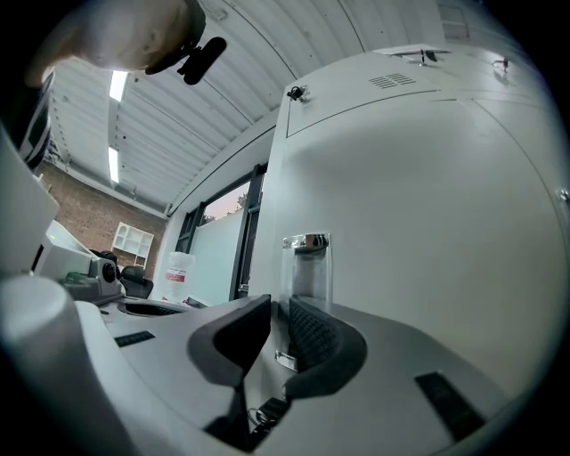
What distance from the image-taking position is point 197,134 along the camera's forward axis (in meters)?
1.440

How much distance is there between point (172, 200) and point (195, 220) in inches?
59.45

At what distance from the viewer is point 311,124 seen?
0.170 m

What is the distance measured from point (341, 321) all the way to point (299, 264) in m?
0.058

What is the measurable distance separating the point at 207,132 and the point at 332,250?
2157 millimetres

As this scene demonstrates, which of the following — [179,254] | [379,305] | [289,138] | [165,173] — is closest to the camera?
[379,305]

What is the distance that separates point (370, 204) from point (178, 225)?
3819 mm

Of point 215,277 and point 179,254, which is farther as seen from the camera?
point 215,277

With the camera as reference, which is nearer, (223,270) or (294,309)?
(294,309)

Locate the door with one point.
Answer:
[428,206]

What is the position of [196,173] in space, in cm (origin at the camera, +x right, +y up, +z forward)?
(-161.3, 106.6, 215.8)

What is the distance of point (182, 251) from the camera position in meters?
2.526

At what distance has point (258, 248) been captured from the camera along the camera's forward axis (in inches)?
5.62

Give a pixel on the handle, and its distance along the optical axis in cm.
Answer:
(306, 266), 11.0 cm

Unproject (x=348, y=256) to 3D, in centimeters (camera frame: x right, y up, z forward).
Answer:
(5.2, -2.1, 9.9)

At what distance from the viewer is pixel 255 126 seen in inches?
54.09

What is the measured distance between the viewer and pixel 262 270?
134 millimetres

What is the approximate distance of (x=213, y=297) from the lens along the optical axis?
134.9cm

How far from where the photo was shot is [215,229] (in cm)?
187.4
